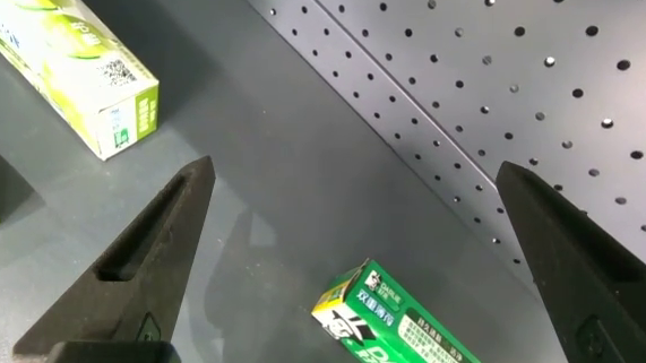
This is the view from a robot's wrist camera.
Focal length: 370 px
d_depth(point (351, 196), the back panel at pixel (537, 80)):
80 mm
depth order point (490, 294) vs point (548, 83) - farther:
point (490, 294)
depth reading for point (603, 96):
213 mm
